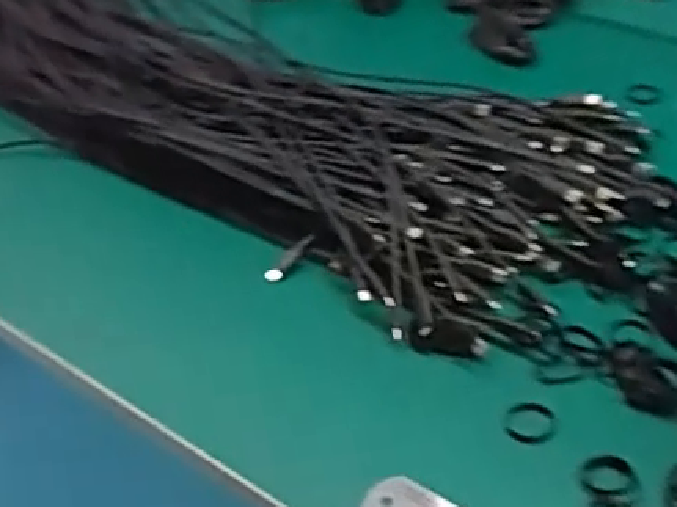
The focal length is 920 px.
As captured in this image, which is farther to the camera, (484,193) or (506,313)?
(484,193)

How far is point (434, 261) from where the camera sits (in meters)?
0.61

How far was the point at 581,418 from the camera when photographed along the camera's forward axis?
21.12 inches

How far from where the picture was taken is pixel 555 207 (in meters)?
0.65

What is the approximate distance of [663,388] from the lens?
0.54 meters

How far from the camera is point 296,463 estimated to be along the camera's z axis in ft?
2.07

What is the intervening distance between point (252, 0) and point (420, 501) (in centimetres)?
66.0

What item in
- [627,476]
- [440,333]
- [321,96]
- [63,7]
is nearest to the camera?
[627,476]

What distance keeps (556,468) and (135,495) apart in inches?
52.75

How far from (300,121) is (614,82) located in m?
0.32

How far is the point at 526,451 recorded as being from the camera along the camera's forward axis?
522mm

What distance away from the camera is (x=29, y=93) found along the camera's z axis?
80.2 centimetres

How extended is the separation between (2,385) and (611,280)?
1.36m

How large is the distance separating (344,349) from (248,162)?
0.16 metres

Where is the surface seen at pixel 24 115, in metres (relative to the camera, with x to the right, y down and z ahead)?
(-0.276, -0.121, 0.793)

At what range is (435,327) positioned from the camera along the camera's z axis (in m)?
0.58

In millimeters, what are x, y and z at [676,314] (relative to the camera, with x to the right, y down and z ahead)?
(210, 38, 579)

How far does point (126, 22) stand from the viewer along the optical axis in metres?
0.85

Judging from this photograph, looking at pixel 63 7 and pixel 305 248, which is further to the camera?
pixel 63 7

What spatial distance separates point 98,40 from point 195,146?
0.707 ft

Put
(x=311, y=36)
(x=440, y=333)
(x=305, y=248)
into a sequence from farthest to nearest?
(x=311, y=36) → (x=305, y=248) → (x=440, y=333)

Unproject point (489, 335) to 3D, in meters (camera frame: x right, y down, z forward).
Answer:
(0.093, 0.050, 0.574)

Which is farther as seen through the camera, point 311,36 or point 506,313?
point 311,36
